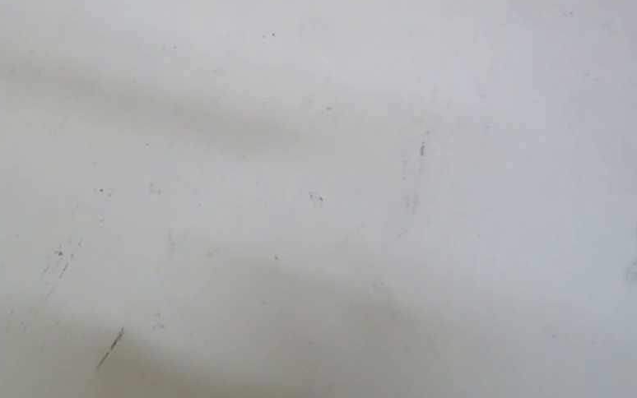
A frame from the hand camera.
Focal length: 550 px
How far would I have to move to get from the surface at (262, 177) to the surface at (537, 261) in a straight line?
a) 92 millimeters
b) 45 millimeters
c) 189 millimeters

a

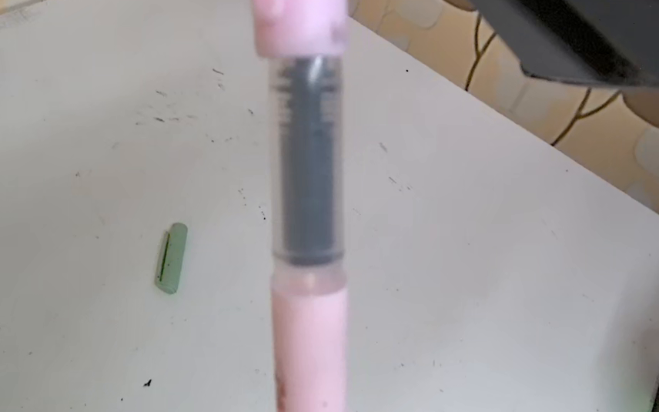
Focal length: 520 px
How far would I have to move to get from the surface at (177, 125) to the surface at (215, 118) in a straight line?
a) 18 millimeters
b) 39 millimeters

b

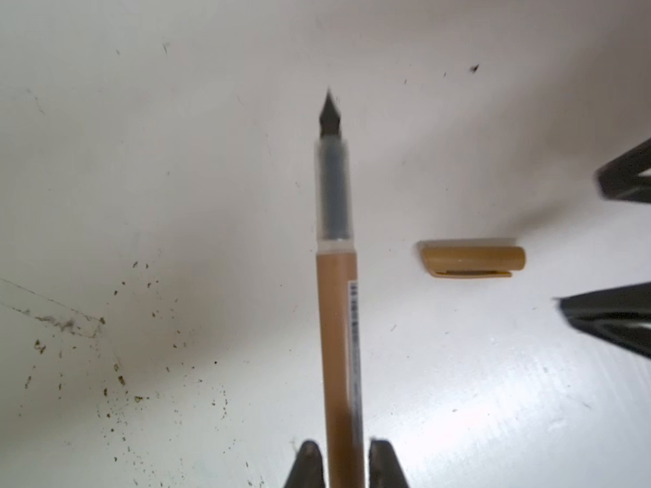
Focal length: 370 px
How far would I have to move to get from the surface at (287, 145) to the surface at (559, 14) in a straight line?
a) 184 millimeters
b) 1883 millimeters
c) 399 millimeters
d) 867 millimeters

a

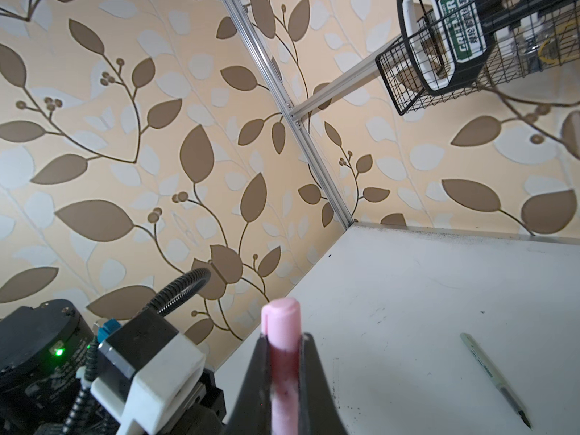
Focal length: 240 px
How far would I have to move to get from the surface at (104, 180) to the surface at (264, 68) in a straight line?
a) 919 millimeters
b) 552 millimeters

b

